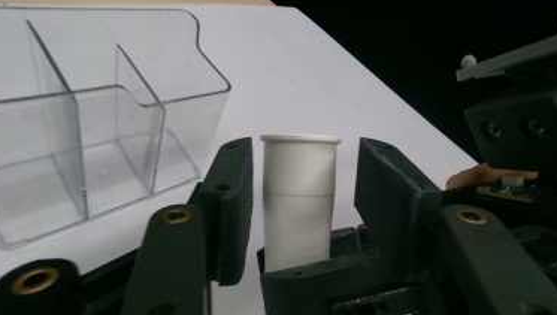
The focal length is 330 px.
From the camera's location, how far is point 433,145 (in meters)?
0.41

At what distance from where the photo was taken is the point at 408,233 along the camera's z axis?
6.8cm

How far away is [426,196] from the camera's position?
67mm

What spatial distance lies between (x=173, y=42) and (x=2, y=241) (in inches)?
5.78

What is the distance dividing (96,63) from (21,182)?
0.08 m

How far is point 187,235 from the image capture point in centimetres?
6.5

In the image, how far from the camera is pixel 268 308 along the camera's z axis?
9.5 centimetres

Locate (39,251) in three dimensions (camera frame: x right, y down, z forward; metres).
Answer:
(-0.131, 0.052, 0.177)

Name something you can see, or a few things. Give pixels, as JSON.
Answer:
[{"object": "clear plastic organiser", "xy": [79, 133]}]

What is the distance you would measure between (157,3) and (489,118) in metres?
0.42

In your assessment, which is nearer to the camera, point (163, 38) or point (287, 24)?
point (163, 38)

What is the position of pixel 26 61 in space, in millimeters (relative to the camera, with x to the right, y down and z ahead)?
(-127, -48, 166)

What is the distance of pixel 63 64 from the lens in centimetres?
17.7

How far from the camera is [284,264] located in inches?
4.18

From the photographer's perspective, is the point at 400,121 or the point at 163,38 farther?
the point at 400,121

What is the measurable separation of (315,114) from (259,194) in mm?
141

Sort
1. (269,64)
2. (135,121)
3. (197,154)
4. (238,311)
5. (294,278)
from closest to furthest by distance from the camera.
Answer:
1. (294,278)
2. (135,121)
3. (238,311)
4. (197,154)
5. (269,64)

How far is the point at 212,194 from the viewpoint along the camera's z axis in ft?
0.25
